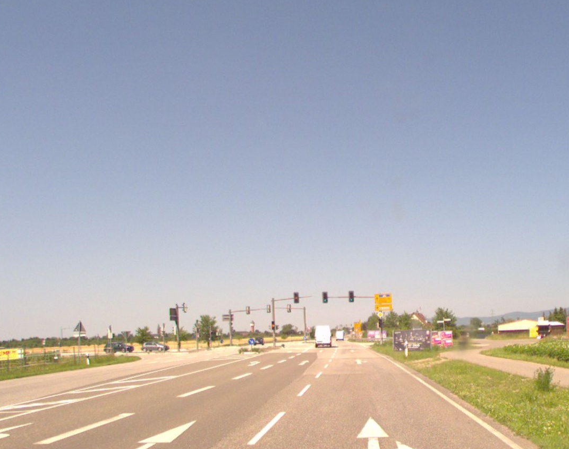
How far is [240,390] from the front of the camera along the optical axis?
14.6 metres

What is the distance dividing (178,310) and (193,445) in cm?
6804

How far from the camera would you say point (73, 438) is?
815 centimetres

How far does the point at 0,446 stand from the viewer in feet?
25.2

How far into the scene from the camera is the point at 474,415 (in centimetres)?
853

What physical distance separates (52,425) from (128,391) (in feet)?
19.8

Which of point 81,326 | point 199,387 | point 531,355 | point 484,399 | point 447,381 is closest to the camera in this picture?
point 484,399

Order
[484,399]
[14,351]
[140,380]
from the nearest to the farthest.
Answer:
[484,399] < [140,380] < [14,351]

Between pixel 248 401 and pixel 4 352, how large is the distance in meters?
39.4

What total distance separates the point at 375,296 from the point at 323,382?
46712mm

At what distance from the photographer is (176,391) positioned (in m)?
15.0

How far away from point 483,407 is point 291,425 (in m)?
3.79

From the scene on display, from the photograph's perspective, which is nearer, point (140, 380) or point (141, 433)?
point (141, 433)

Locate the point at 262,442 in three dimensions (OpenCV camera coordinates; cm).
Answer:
(-33, 308, 713)

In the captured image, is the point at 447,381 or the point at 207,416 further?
the point at 447,381

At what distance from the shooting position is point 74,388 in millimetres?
17462

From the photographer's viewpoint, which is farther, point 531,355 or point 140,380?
point 531,355

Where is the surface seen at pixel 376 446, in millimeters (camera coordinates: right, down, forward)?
(1225, 2887, 6367)

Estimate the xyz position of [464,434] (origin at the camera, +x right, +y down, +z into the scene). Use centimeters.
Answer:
(267, 303, 696)

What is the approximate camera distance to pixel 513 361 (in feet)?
82.3

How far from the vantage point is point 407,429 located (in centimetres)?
756

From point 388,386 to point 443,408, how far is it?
15.9ft

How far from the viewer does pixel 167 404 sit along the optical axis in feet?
39.1
